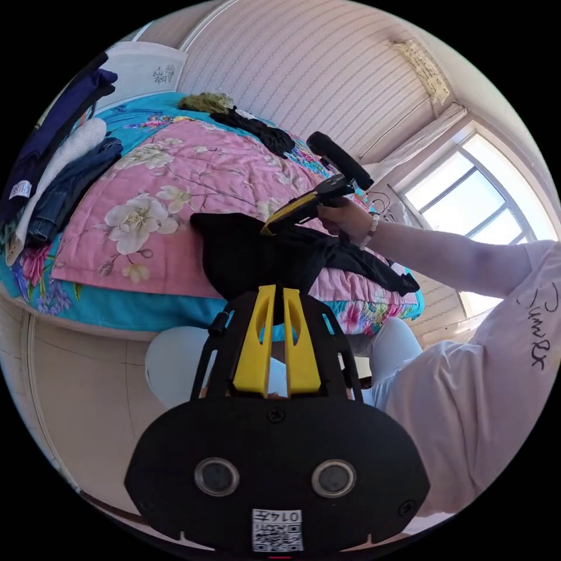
> How much distance separates the camera from the point at column 137, row 293? Reply in plain English.
The point at column 137, row 293 is at a depth of 218 mm.
> Which of the point at column 411, row 209 and the point at column 405, row 291 is the camera farther from? Reply in plain English.
From the camera's viewpoint, the farther of the point at column 411, row 209 and the point at column 405, row 291 is the point at column 411, row 209.
> distance camera the point at column 331, row 377
Reply in plain English.
From where the picture was taken, the point at column 331, row 377 is about 63 mm away.
